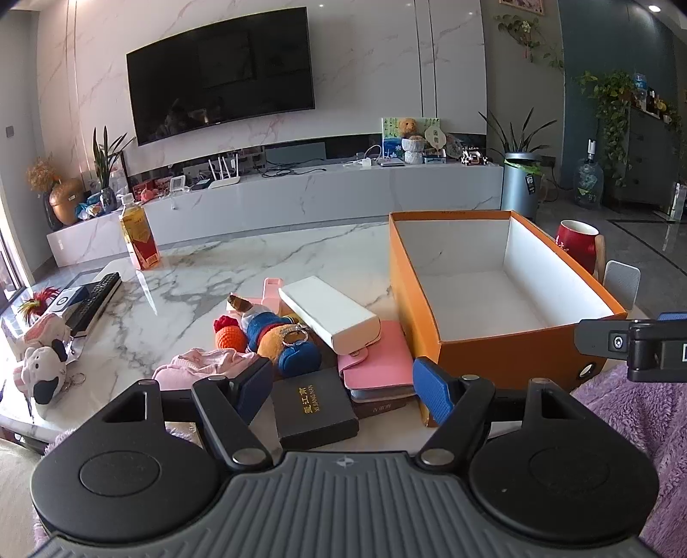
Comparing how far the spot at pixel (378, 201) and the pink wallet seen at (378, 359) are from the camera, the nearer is the pink wallet seen at (378, 359).
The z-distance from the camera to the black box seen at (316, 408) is 28.5 cm.
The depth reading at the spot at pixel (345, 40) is 154.5 cm.
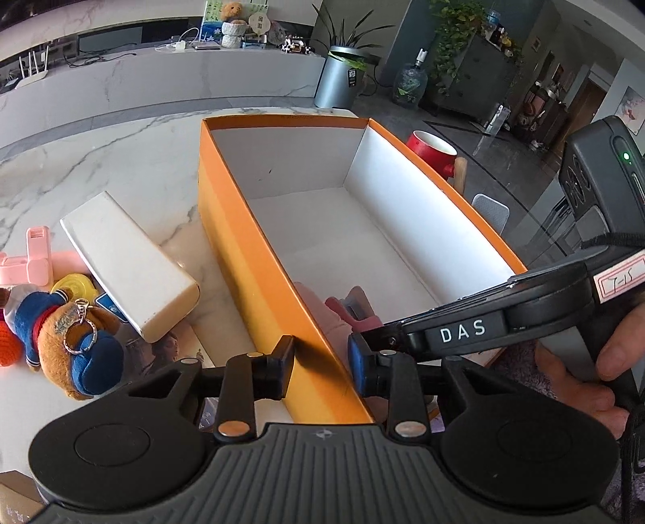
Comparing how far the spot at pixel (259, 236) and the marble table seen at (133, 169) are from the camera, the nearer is the spot at pixel (259, 236).
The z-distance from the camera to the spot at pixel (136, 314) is 17.6 cm.
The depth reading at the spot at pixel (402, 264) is 35.6 cm.
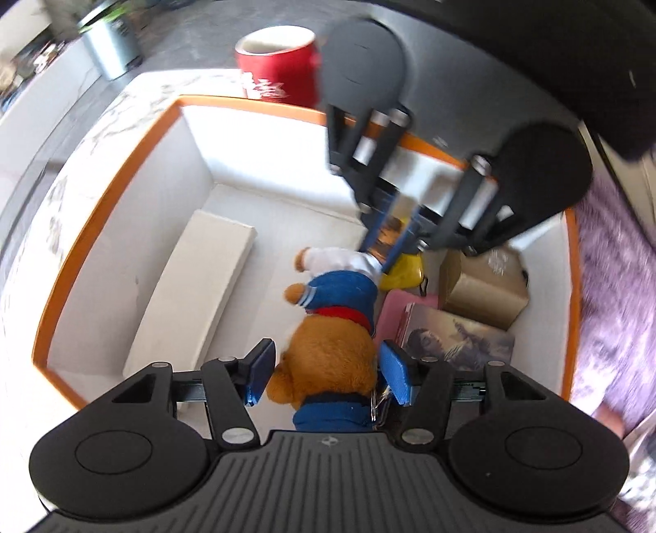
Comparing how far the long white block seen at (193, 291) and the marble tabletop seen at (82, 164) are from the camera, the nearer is the long white block.
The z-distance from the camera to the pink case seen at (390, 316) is 21.7 cm.
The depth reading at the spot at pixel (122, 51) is 94.6 cm.
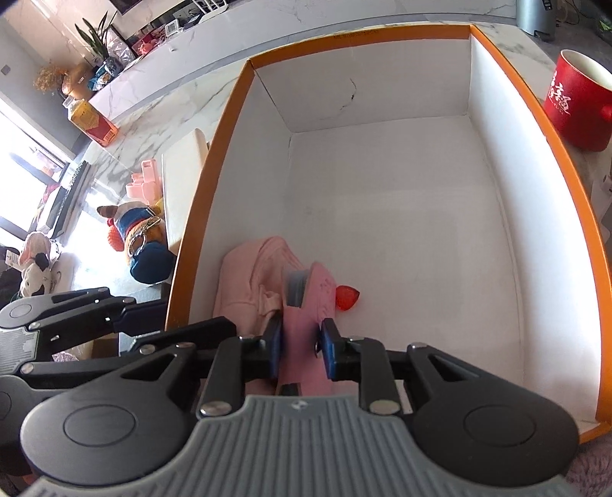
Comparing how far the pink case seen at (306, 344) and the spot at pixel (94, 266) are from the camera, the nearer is the pink case seen at (306, 344).
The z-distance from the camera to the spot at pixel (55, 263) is 46.0 cm.
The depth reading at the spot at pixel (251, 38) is 131.2 cm.
